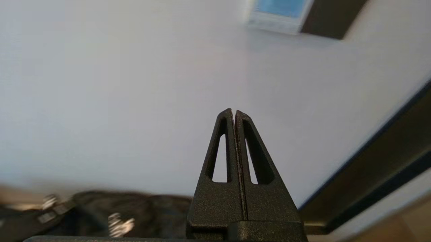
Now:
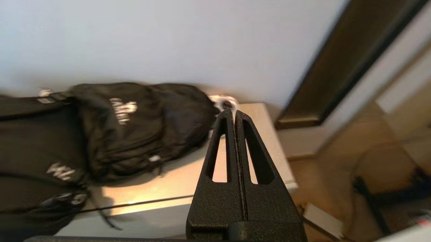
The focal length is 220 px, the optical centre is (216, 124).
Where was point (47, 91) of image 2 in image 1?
[51, 201]
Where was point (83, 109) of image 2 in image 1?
[81, 220]
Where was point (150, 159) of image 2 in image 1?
out of view
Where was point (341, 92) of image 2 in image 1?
[349, 208]
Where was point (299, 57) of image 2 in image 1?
[303, 186]
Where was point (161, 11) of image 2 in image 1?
[169, 151]
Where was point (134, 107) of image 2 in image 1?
[130, 225]
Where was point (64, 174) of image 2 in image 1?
out of view
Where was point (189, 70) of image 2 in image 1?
[191, 188]
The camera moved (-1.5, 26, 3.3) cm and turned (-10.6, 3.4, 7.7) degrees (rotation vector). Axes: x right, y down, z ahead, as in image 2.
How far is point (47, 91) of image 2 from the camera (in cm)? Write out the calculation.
In image 1: (51, 201)
Lens distortion: small
Without the rotation = (51, 201) rotated by (10.6, -3.4, -7.7) degrees = (49, 182)
Parallax in y = 182 - 91 = 91 px
Pixels from centre = 182 - 124 = 58 px
Depth = (focal length × move down - pixels from centre × move ahead) / parallax = (220 × 26 - 58 × 3.3) / 91 = (5720 - 191.4) / 91 = 5528.6 / 91 = 60.8 cm
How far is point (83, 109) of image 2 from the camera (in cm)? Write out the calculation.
In image 1: (81, 220)
Lens distortion: small
Without the rotation = (81, 220) rotated by (10.6, -3.4, -7.7) degrees = (84, 194)
Parallax in y = 194 - 109 = 85 px
Pixels from centre = 194 - 124 = 70 px
Depth = (focal length × move down - pixels from centre × move ahead) / parallax = (220 × 26 - 70 × 3.3) / 85 = (5720 - 231) / 85 = 5489 / 85 = 64.6 cm
